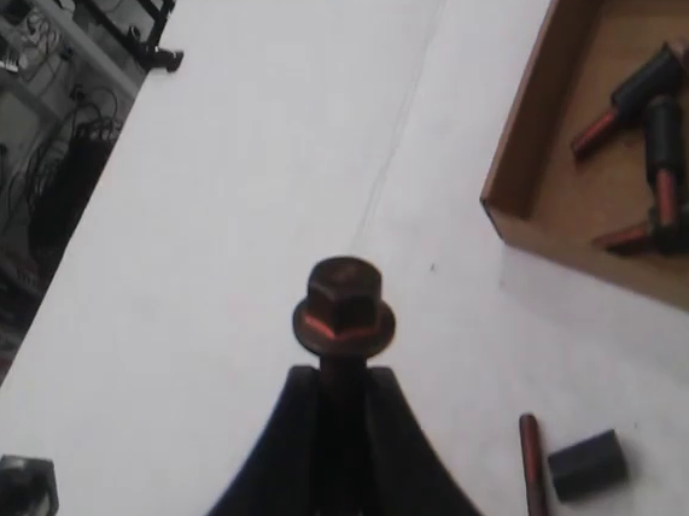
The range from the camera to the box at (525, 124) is 35 centimetres.
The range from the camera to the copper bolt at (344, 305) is 10 centimetres.
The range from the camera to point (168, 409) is 46 centimetres.
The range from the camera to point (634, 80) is 35 centimetres.
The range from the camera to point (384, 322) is 10 centimetres.
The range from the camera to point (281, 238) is 47 centimetres.
